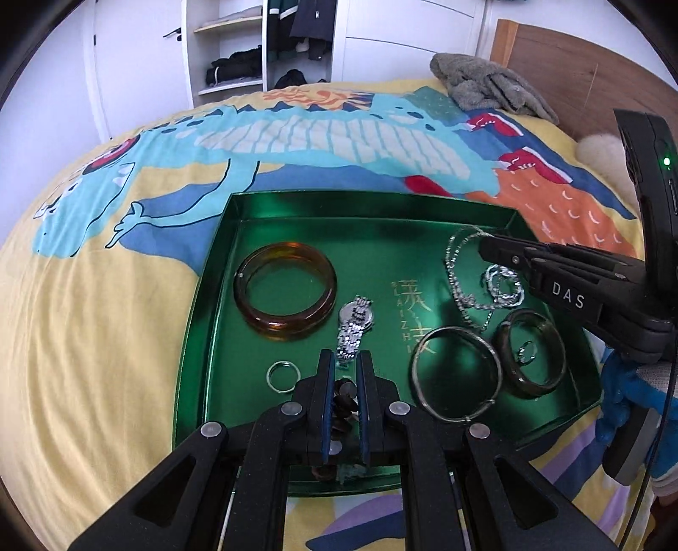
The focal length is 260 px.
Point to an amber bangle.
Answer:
(284, 291)

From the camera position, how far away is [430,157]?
34.0cm

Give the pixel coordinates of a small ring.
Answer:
(282,375)

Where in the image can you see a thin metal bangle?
(455, 374)

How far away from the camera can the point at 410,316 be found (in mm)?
186

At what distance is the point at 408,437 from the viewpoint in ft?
0.20

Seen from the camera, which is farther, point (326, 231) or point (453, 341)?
point (326, 231)

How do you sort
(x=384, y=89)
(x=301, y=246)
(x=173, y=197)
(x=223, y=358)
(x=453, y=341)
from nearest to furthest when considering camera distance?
(x=223, y=358)
(x=453, y=341)
(x=301, y=246)
(x=173, y=197)
(x=384, y=89)

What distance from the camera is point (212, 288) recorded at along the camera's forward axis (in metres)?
0.17

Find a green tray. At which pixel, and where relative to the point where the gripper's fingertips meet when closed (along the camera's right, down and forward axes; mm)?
(296, 198), offset (-43, -115, 90)

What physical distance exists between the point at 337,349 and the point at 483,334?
4.50 inches

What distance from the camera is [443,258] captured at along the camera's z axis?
22.3cm

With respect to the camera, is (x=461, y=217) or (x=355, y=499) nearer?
(x=355, y=499)

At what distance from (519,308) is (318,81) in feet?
5.16

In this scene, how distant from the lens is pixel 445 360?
0.17 meters

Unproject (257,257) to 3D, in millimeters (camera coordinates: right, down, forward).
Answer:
(-67, -24, 192)

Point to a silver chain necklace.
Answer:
(460, 262)

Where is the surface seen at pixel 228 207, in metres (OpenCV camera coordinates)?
(-0.099, -0.068, 0.197)

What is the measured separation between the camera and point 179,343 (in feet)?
0.51

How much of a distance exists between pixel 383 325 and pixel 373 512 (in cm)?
12.5

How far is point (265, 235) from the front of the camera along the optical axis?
22.1 centimetres

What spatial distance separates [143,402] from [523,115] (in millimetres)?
815

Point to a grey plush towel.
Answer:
[491, 85]
